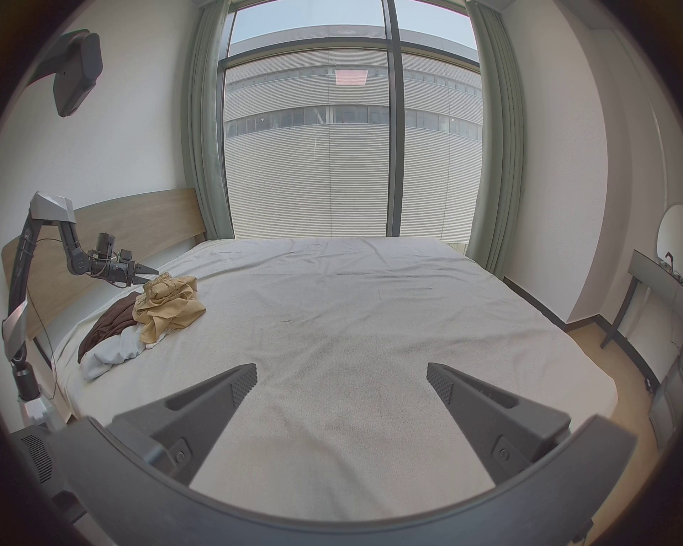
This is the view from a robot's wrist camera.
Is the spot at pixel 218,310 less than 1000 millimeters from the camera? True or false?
true
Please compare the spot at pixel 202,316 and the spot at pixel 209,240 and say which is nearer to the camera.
spot at pixel 202,316
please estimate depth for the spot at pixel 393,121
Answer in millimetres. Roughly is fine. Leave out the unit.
1102
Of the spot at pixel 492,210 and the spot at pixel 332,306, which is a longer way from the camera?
spot at pixel 492,210
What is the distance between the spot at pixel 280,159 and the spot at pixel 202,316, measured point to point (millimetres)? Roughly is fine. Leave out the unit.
1315
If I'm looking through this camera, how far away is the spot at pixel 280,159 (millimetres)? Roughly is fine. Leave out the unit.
1294
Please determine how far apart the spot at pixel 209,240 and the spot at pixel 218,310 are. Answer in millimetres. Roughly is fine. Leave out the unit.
1133
